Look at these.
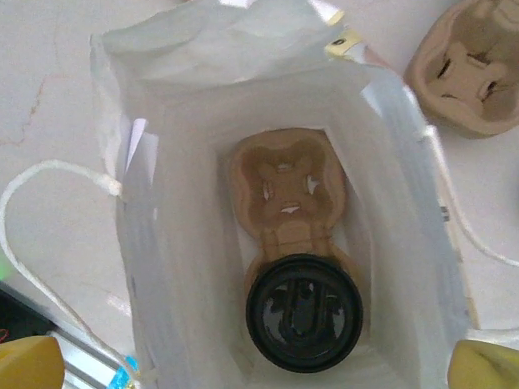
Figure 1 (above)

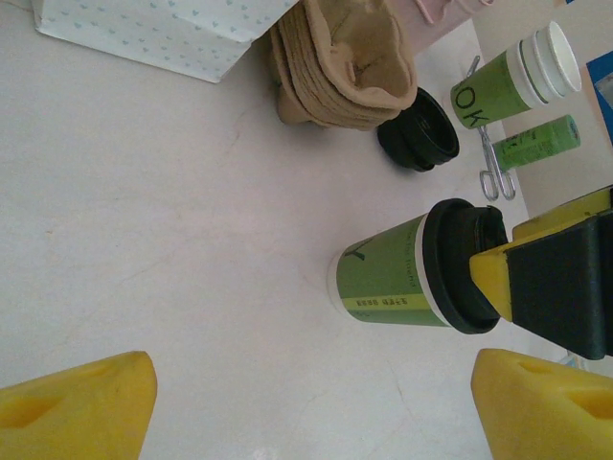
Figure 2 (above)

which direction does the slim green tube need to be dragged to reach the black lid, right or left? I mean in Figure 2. left
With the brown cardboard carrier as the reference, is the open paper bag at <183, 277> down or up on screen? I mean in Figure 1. down
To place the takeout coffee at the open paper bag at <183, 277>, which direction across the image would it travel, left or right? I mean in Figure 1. left
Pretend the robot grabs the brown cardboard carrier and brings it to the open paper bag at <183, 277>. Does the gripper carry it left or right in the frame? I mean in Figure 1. left
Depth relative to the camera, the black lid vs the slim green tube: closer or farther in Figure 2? closer
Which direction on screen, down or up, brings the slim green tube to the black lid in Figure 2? down
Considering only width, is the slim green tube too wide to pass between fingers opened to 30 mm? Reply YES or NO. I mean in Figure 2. YES
